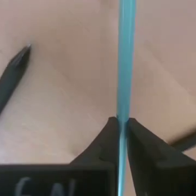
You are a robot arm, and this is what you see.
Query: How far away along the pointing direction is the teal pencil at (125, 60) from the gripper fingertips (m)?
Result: 0.020 metres.
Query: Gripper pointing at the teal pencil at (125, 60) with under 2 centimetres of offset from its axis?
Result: No.
